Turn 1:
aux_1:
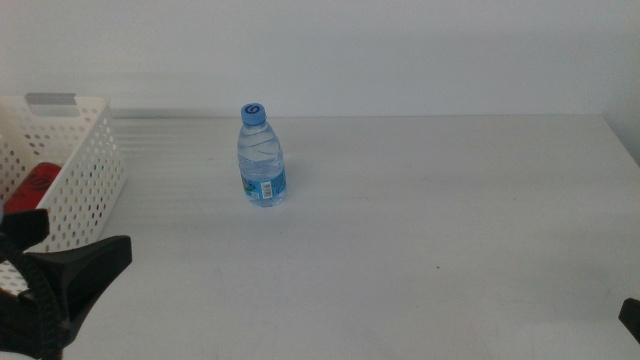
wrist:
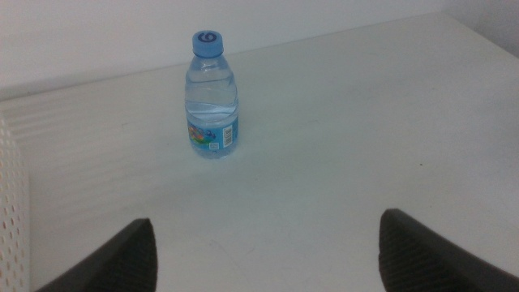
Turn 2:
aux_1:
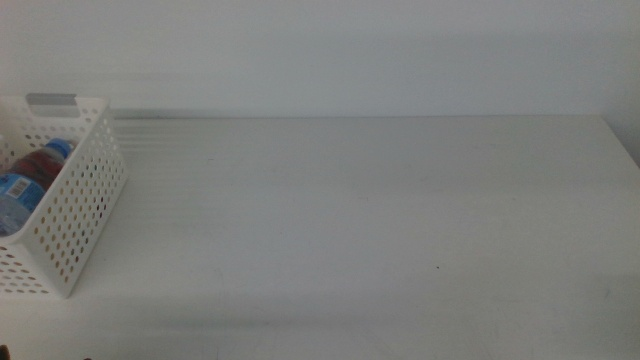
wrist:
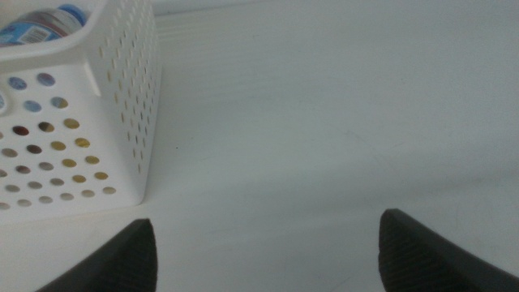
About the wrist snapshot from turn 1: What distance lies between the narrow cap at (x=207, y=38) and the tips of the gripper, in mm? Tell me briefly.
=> The straight-line distance between the gripper tips and the narrow cap at (x=207, y=38) is 320 mm.
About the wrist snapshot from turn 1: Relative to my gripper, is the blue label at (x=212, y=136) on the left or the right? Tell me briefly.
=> Measured against the claw, the blue label at (x=212, y=136) lies left.
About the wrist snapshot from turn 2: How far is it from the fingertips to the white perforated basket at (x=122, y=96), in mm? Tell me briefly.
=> The distance separating the white perforated basket at (x=122, y=96) from the fingertips is 183 mm.
